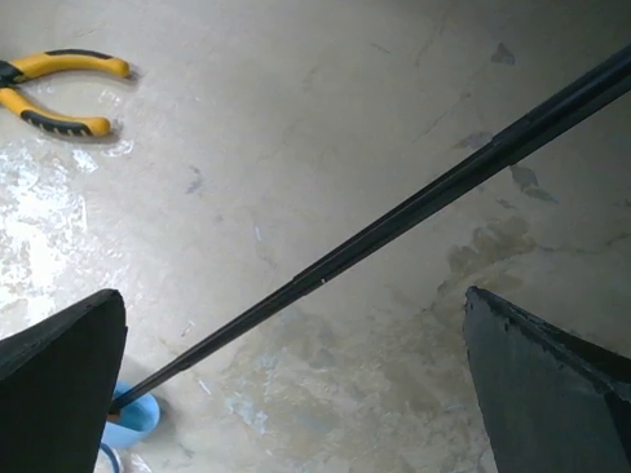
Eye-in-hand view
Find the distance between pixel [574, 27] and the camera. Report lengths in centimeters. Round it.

41 centimetres from the camera.

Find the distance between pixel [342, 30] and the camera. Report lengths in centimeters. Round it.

40 centimetres from the camera.

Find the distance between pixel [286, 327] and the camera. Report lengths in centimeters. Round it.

34 centimetres from the camera.

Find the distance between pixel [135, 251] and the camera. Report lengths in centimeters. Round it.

36 centimetres from the camera.

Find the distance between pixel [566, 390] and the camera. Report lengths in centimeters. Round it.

10 centimetres from the camera.

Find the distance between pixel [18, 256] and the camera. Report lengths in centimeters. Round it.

35 centimetres from the camera.

